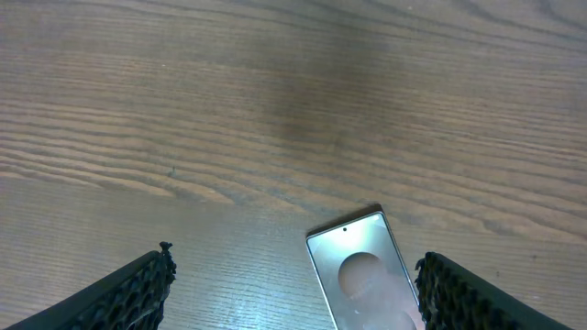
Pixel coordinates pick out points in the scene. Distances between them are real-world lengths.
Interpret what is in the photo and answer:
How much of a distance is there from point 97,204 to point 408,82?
1.111ft

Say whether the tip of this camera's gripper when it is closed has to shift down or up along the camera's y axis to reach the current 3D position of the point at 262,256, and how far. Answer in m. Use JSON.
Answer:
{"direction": "down", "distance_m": 0.053}

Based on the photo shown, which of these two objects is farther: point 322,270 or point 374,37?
point 374,37

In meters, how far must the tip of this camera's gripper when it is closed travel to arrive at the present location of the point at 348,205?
0.200

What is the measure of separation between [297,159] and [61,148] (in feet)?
0.803

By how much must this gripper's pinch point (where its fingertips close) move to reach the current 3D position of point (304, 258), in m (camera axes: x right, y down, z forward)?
(0.009, 0.055, 0.187)

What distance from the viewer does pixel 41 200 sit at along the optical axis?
0.298 meters

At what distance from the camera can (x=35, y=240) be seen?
29.3 cm

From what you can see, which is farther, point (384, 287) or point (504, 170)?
point (504, 170)

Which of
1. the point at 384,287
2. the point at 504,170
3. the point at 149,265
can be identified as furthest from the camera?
the point at 504,170

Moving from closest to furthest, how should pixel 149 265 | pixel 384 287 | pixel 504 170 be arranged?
pixel 149 265 < pixel 384 287 < pixel 504 170

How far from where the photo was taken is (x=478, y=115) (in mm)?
298

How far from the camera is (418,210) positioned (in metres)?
0.286

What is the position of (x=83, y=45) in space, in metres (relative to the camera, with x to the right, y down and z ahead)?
(-0.233, -0.131, 0.322)

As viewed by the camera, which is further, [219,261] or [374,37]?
[374,37]

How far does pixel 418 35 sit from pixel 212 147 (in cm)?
24.5

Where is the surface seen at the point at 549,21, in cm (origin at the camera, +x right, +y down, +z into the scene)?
(26.7, -15.1, 31.1)

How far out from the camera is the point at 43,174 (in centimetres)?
30.2

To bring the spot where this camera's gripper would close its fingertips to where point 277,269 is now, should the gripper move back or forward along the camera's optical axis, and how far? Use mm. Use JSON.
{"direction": "forward", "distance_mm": 187}

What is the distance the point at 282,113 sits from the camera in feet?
0.999

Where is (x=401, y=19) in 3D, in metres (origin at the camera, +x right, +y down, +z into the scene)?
(0.113, -0.155, 0.316)

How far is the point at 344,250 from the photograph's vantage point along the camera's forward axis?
0.274 meters

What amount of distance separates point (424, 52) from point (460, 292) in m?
0.293

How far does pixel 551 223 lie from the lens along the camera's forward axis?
0.922 ft

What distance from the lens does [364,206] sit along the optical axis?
0.946 ft

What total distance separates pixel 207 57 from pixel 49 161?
19.6 centimetres

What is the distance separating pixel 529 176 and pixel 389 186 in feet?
0.452
